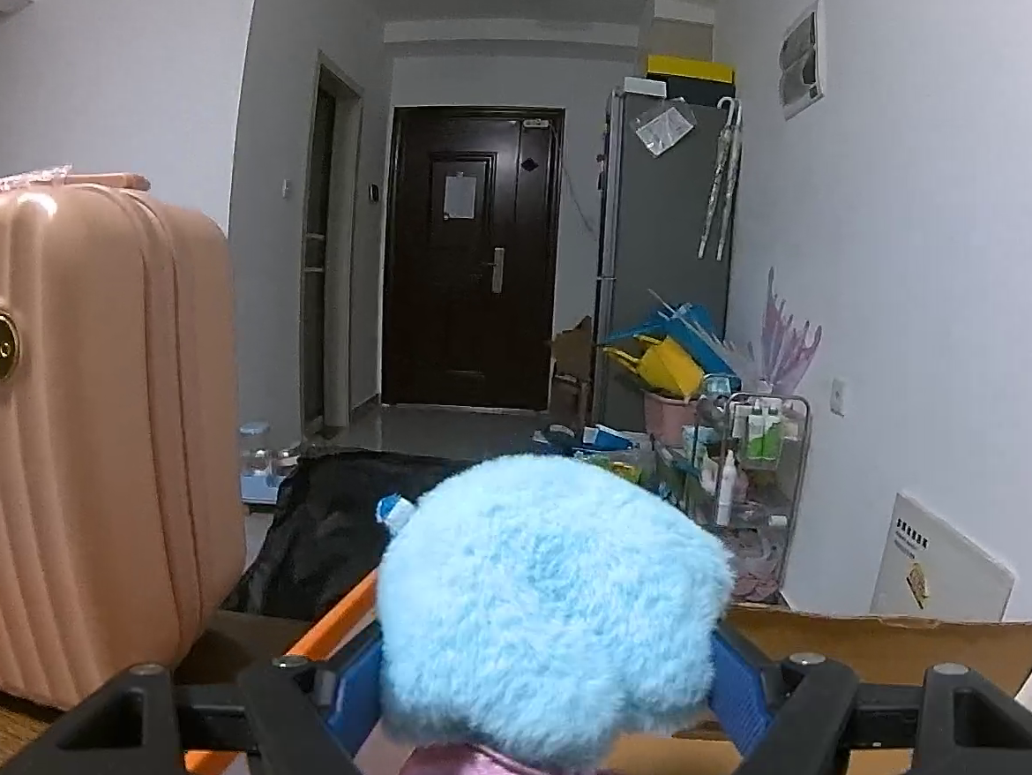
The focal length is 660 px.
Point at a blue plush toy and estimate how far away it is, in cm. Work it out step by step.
Pixel: (552, 605)
Endpoints: (384, 644), (717, 621)
Apparent size = sqrt((717 - 384)**2 + (644 - 621)**2) = 334 px
True size ~ 7.1 cm
Depth = focal length * true size / apparent size = 660 * 7.1 / 334 = 14.0 cm
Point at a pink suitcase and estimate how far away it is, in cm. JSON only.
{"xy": [48, 521], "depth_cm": 19.5}
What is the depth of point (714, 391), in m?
2.067
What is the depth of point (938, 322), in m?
1.100
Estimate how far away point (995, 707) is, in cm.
7.9
